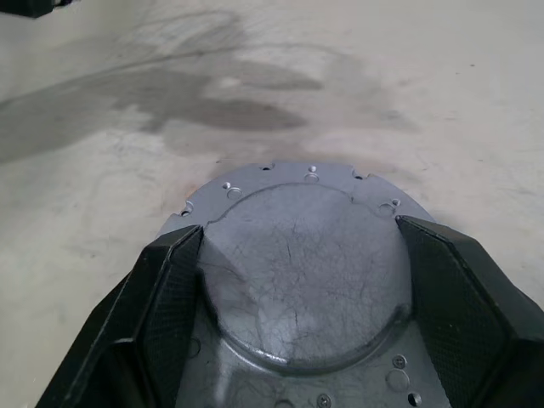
distance from camera to the point at 235,59: 23.7 centimeters
3D dist the point at 306,123 to the point at 60,70: 18.7 centimeters
depth of the point at 60,70: 24.1 centimeters
the point at 161,71 → the point at 499,246 length: 22.3 centimeters
